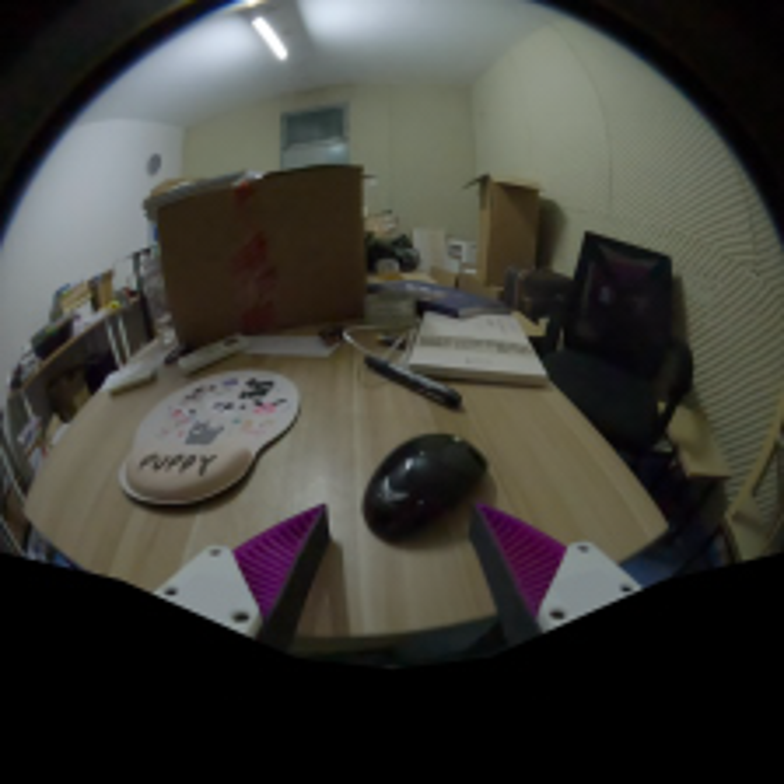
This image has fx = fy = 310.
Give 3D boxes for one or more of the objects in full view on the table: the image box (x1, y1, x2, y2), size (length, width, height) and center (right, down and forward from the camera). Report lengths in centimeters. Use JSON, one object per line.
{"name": "black computer mouse", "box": [364, 434, 486, 539], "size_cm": [9.1, 5.3, 3.5], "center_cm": [2.1, 6.7, 21.1]}

